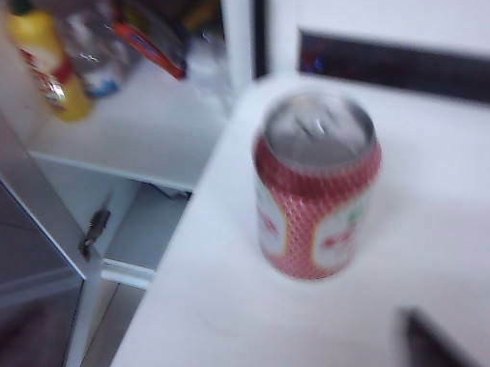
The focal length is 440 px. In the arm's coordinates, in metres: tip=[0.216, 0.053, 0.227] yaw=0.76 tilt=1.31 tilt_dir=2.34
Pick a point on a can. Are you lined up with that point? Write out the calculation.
Can: pixel (316, 187)
Going straight down, the gripper lands: below the image
Error right in the image ~ 0.026 m
Error up in the image ~ 0.086 m
Image right, in the arm's axes = (cos(yaw), sin(yaw)) = (cos(0.76), sin(0.76)) = (0.725, 0.689)
Image up, in the arm's axes = (-sin(yaw), cos(yaw)) = (-0.689, 0.725)
Move = error right * image right + error up * image up = 0.026 * (0.725, 0.689) + 0.086 * (-0.689, 0.725) = (-0.040, 0.080) m
New position = tip + move = (0.216, 0.053) + (-0.040, 0.080) = (0.176, 0.133) m
Distance to move = sqrt((-0.040)**2 + 0.080**2) = 0.089 m
Lined up (within 0.02 m)? 0.089 >= 0.02, so no
